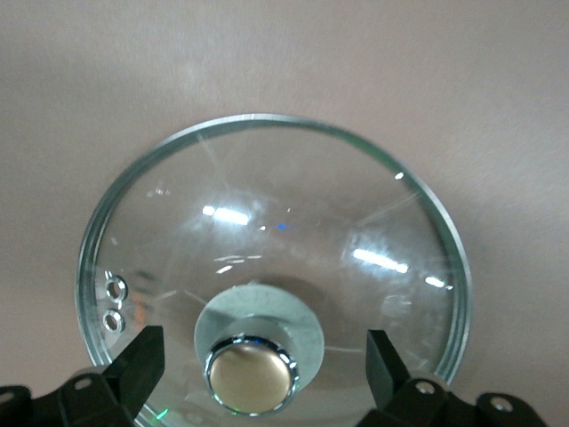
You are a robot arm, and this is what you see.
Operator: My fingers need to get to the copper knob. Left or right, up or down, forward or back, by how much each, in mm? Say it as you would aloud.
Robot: six millimetres to the left; eleven millimetres down; five millimetres back
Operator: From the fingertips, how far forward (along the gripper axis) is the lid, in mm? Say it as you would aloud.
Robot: forty-five millimetres
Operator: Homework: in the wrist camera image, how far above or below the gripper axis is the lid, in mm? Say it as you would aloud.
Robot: sixty-six millimetres up
